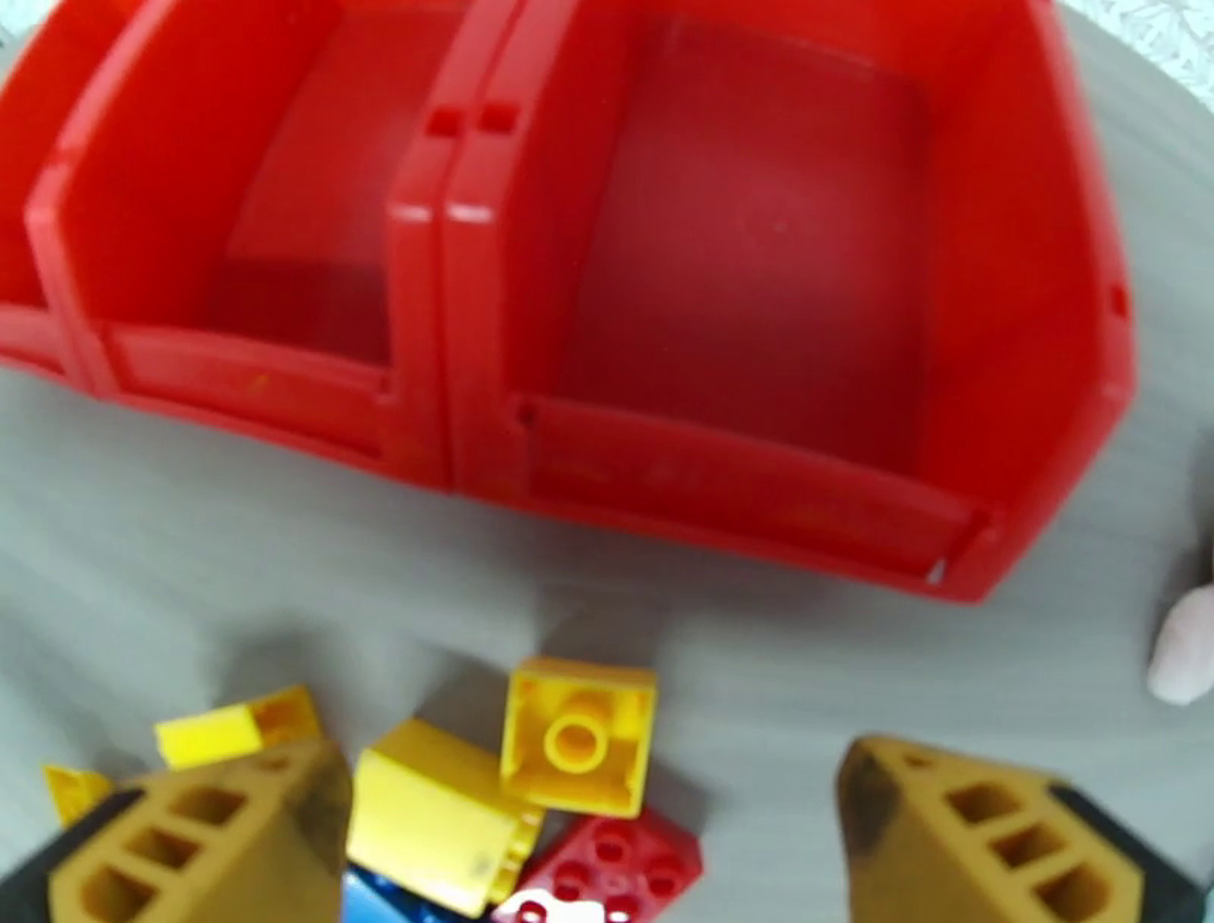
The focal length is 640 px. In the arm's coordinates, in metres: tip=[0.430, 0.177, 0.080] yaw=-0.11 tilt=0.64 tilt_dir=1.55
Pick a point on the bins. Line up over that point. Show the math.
Bins: at (744, 509)
Where the gripper would land: (626, 716)
Gap right in the picture ≈ 0.023 m
Gap up in the picture ≈ 0.044 m
Picture right, in the arm's axes = (cos(yaw), sin(yaw)) = (cos(-0.11), sin(-0.11)) = (0.994, -0.110)
Picture up, in the arm's axes = (-sin(yaw), cos(yaw)) = (0.110, 0.994)
Move = gap right × picture right + gap up × picture up = 0.023 × (0.994, -0.110) + 0.044 × (0.110, 0.994) = (0.028, 0.041) m
New position = tip + move = (0.430, 0.177) + (0.028, 0.041) = (0.458, 0.218) m
Distance to move = √(0.028² + 0.041²) = 0.050 m
Lined up before moving (within 0.02 m)? 0.050 ≥ 0.02, so no
